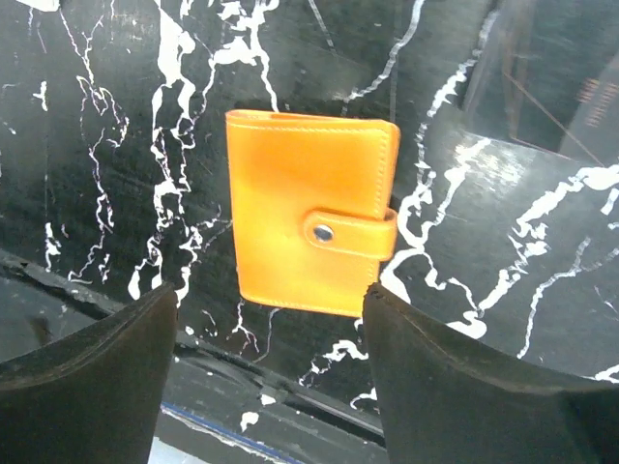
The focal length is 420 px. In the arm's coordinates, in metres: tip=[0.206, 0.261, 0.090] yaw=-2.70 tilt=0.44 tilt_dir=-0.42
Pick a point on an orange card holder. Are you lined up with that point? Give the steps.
Orange card holder: pixel (311, 163)
Spot straight below the gripper: (305, 214)
Offset right in the image ≈ 0.002 m
Offset up in the image ≈ 0.025 m
Image right, in the arm's axes = (cos(yaw), sin(yaw)) = (cos(-2.70), sin(-2.70)) = (-0.904, -0.427)
Image up, in the arm's axes = (-sin(yaw), cos(yaw)) = (0.427, -0.904)
Move = offset right × image right + offset up × image up = 0.002 × (-0.904, -0.427) + 0.025 × (0.427, -0.904) = (0.009, -0.023) m
Goal = tip + move = (0.206, 0.261) + (0.009, -0.023) = (0.215, 0.238) m
Distance to move = √(0.009² + (-0.023)²) = 0.025 m
Lined up (within 0.02 m)? 0.025 ≥ 0.02, so no
